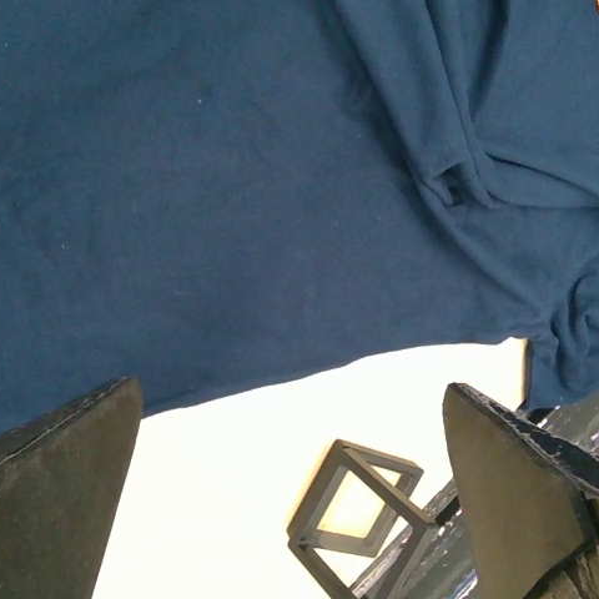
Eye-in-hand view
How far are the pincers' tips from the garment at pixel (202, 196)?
132 mm
